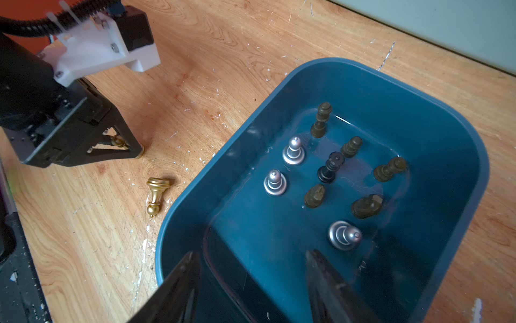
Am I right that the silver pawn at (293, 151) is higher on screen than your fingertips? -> Yes
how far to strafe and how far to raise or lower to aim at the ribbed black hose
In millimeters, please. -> left by 151 / up by 107
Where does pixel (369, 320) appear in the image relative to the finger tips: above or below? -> Below
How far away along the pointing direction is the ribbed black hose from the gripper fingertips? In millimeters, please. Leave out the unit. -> 88
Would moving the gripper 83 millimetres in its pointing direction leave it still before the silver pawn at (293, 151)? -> Yes
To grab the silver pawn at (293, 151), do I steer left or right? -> right
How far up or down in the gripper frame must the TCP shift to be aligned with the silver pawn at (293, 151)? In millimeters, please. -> up by 2
